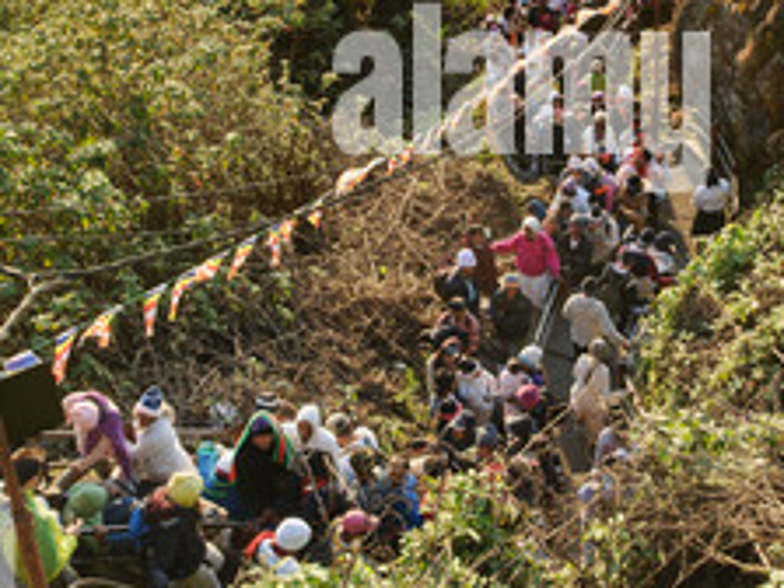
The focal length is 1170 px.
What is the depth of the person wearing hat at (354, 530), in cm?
702.0
